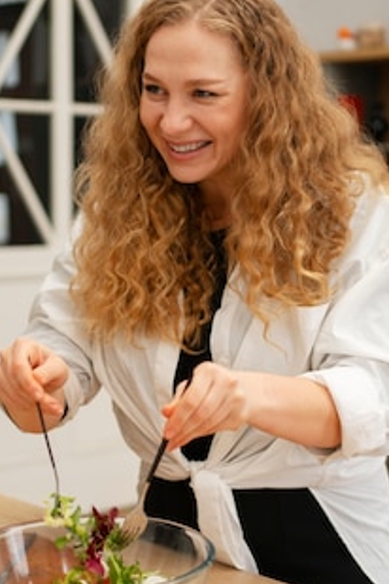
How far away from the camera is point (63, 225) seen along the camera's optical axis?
16.8ft

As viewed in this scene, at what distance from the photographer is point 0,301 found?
16.1 ft

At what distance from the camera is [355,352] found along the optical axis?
1662 mm

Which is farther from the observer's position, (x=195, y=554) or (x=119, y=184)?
(x=119, y=184)

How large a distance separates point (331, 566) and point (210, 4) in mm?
874

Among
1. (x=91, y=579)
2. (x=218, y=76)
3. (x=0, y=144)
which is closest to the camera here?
(x=91, y=579)

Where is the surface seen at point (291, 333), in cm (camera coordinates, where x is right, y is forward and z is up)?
(14, 178, -6)

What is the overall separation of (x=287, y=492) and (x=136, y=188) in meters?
0.56

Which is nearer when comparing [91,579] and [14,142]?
[91,579]

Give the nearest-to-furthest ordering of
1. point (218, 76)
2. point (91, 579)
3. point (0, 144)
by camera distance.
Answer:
1. point (91, 579)
2. point (218, 76)
3. point (0, 144)

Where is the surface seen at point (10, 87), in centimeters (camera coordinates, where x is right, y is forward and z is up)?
(-74, 488, 82)

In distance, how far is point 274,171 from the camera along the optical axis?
6.00 ft

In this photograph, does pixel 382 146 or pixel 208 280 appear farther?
pixel 382 146

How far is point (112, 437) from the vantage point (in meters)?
5.29

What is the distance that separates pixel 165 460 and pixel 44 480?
3.28 m

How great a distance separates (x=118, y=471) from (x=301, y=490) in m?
3.53

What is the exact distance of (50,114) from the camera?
4.99 m

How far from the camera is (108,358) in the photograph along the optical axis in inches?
78.2

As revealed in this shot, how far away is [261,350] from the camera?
1810 mm

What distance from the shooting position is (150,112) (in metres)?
1.83

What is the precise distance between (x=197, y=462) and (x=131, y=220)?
0.42m

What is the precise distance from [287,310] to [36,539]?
0.52 metres

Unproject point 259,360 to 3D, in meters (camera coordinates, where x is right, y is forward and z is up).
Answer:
(0.10, 1.81, -0.10)
